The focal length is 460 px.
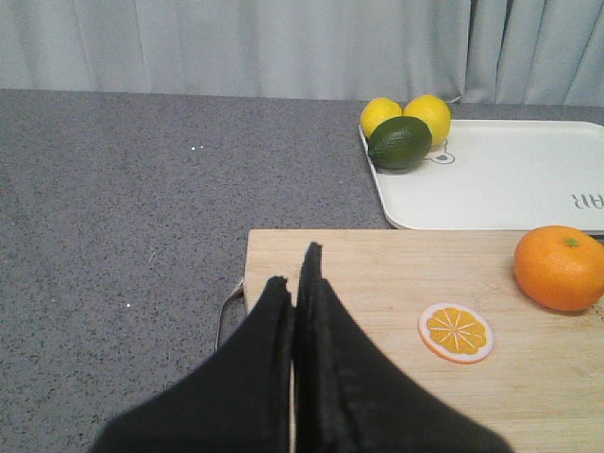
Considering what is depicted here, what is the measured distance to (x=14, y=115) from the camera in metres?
0.686

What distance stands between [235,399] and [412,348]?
31.9 cm

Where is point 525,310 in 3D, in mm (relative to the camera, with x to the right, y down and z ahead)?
(189, 89, 396)

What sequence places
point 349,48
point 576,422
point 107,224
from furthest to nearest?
1. point 349,48
2. point 107,224
3. point 576,422

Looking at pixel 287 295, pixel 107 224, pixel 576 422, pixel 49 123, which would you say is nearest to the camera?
pixel 287 295

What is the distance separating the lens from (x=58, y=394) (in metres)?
0.332

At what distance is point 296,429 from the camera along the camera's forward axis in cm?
9.0

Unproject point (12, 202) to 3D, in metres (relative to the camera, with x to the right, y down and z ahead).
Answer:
(-0.319, -0.003, 0.514)

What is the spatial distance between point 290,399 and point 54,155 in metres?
0.606

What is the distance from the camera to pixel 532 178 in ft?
1.934

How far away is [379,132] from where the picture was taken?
572 millimetres

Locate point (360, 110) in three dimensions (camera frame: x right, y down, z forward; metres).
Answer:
(0.094, -0.153, 0.749)

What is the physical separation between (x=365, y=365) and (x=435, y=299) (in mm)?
343

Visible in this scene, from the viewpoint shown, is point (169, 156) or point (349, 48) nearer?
point (169, 156)

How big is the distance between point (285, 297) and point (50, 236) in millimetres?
439

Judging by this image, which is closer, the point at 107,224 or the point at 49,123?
the point at 107,224

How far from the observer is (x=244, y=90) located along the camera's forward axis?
767mm

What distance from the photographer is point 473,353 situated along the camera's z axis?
353 mm

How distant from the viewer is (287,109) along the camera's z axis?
0.745 metres

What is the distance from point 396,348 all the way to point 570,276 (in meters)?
0.149

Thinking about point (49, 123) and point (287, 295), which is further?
point (49, 123)

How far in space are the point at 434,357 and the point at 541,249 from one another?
12.9cm

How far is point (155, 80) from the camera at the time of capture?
751 millimetres
